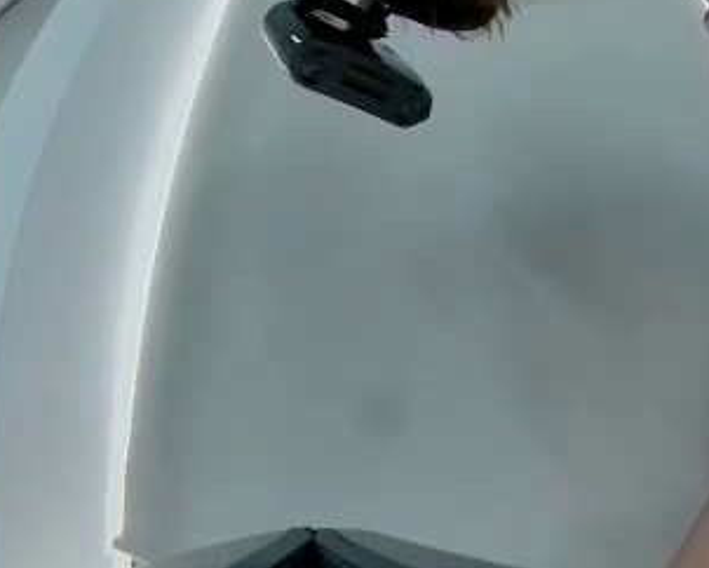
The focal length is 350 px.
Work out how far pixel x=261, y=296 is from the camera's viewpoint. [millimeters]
Roughly 364 millimeters from the viewpoint.
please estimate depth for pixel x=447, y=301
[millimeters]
Around 322 millimeters.
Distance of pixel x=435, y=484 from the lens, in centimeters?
Approximately 27.7 centimeters.
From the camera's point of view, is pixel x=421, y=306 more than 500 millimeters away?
no
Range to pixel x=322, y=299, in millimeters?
About 349 millimeters from the camera.
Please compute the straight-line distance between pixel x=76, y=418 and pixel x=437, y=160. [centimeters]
47.3 centimeters
